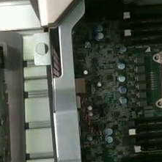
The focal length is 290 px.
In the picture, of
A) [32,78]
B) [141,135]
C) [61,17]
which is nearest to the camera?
[61,17]

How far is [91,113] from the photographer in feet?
1.112

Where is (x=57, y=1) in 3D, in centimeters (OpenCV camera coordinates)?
(-1.7, -5.5, 20.6)

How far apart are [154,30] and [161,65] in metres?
0.042

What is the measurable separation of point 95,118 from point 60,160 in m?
0.152

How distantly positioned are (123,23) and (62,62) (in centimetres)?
15.2

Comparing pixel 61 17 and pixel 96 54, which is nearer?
pixel 61 17

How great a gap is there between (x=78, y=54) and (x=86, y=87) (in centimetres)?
4.1

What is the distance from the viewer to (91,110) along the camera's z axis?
1.121 ft

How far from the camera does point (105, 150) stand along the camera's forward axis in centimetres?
35.0

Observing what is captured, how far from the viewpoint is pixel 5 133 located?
33.0 cm

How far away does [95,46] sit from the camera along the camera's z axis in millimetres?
352

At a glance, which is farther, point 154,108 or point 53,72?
point 154,108

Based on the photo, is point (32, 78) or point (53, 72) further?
point (32, 78)

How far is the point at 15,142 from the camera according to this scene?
1.188 ft

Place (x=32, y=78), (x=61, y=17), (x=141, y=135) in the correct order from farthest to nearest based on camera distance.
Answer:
(x=32, y=78)
(x=141, y=135)
(x=61, y=17)

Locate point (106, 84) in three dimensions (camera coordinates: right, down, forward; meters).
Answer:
(0.031, 0.005, 0.351)

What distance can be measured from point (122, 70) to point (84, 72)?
0.152ft

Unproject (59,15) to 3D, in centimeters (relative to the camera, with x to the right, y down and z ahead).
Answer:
(-1.5, -4.6, 20.6)

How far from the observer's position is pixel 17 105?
363mm

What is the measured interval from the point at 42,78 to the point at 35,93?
2.1 centimetres

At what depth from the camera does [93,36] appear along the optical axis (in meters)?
0.352

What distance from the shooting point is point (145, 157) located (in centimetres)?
34.7
